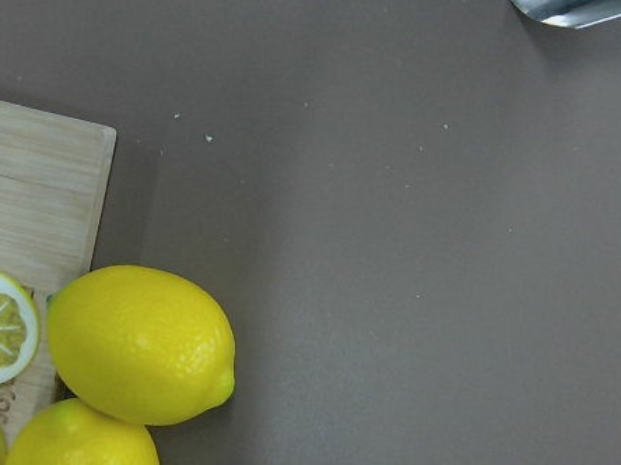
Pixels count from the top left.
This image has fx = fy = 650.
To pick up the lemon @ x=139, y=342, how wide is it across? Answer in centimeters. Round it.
That'd be about 8 cm.

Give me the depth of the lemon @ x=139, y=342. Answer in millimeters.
I'd estimate 270 mm.

